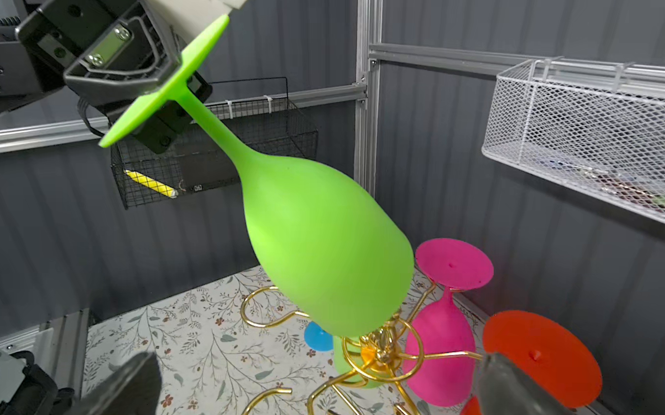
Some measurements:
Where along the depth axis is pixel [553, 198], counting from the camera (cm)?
Looks like 54.9 centimetres.
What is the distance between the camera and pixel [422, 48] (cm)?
Around 67.3 centimetres.
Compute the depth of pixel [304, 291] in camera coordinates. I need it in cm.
18.0 centimetres from the camera.
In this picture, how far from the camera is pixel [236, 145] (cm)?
Roughly 16.2 centimetres.
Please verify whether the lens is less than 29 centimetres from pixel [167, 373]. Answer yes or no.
No
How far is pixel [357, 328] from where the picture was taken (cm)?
I'd say 19.8 centimetres.
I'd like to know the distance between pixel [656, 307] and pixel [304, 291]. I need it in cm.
Around 54.6 centimetres, point to point.
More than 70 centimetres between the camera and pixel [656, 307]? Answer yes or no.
No
